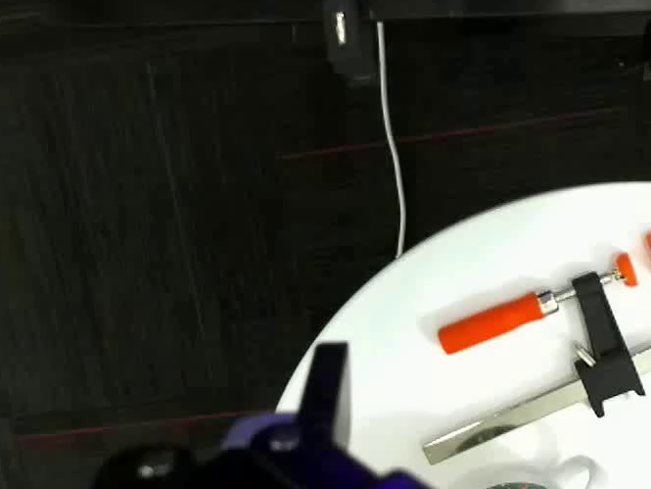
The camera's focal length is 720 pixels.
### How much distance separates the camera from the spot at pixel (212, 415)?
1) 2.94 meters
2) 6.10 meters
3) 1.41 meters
3

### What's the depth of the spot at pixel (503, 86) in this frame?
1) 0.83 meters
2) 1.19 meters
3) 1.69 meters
2

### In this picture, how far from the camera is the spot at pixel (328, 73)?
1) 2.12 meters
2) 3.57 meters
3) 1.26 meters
3

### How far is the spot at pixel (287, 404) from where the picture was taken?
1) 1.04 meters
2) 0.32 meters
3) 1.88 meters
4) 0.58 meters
4

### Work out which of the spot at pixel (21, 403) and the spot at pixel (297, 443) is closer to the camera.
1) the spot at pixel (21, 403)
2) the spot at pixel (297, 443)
2

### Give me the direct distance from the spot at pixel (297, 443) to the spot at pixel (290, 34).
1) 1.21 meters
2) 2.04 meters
1

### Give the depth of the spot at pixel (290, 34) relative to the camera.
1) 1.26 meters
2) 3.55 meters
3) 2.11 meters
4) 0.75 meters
1

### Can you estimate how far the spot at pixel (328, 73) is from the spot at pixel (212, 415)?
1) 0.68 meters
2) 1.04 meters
1

